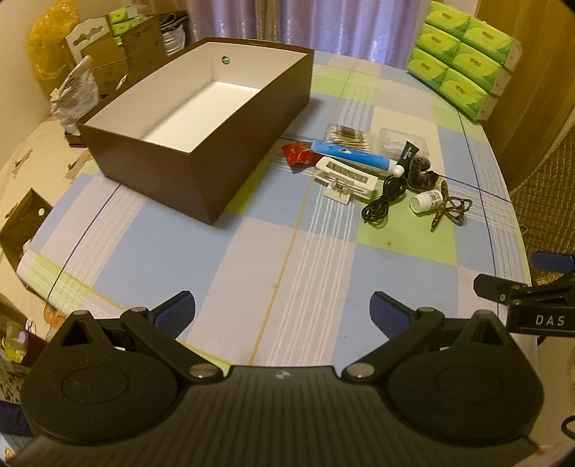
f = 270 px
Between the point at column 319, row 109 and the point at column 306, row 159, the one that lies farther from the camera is the point at column 319, row 109.
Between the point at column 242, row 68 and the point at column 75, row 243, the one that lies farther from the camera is the point at column 242, row 68.
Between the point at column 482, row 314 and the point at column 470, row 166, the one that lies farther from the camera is the point at column 470, row 166.
